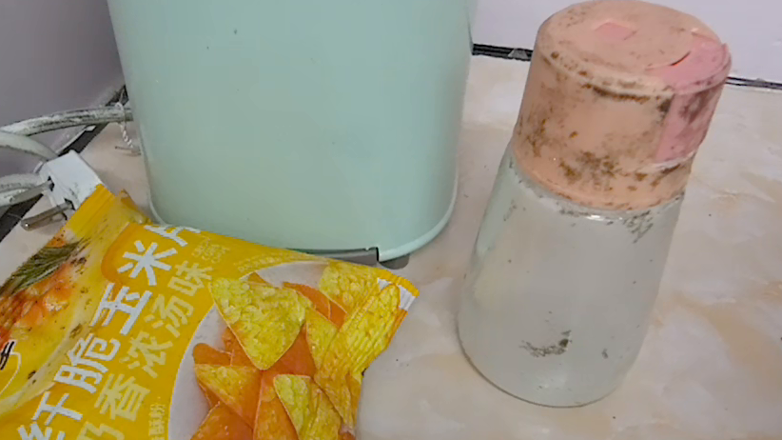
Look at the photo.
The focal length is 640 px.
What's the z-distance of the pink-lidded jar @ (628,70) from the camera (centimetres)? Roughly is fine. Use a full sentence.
Seen from the camera, the pink-lidded jar @ (628,70) lies at a depth of 15 centimetres.
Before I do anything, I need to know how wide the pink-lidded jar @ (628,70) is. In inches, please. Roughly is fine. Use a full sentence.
The span of the pink-lidded jar @ (628,70) from edge to edge is 2 inches.
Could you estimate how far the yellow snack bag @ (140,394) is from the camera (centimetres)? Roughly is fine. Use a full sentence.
The yellow snack bag @ (140,394) appears at a camera distance of 17 centimetres.
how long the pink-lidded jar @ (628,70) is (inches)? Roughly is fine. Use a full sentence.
The actual length of the pink-lidded jar @ (628,70) is close to 5 inches.
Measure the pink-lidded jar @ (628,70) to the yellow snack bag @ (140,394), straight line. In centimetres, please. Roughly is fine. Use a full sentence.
Going straight from the pink-lidded jar @ (628,70) to the yellow snack bag @ (140,394) covers 15 centimetres.
